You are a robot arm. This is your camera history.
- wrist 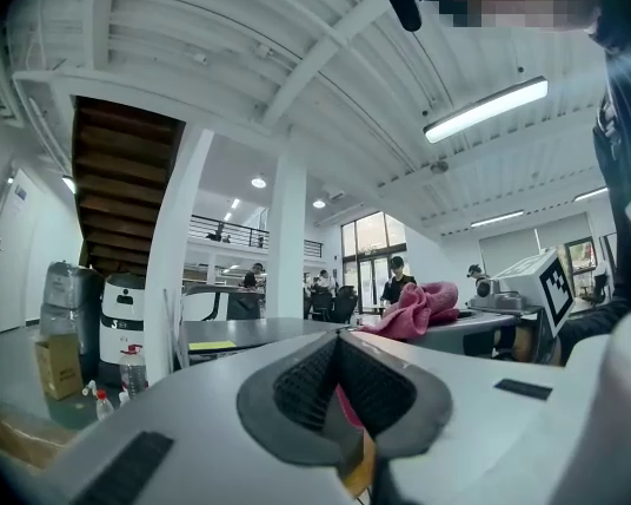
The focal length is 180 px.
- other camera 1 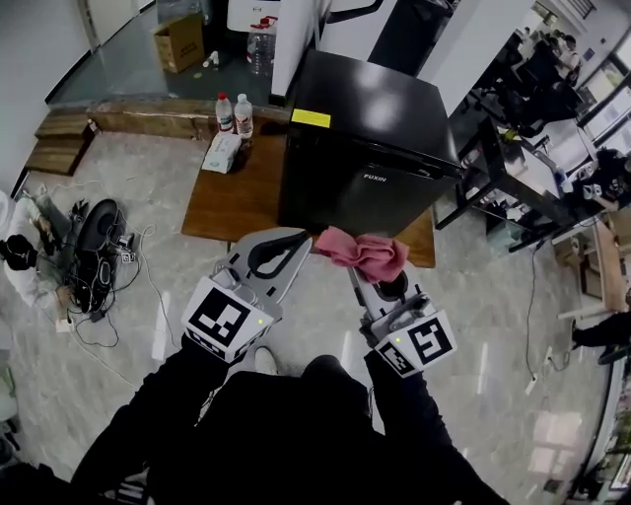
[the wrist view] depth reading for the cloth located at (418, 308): 12 centimeters.
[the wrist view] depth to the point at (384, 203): 265 centimeters.
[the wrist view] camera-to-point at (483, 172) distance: 186 centimeters.
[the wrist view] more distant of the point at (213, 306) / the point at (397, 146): The point at (397, 146).
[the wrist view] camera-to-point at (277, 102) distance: 117 centimeters.
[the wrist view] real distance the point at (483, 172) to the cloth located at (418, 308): 325 centimeters.
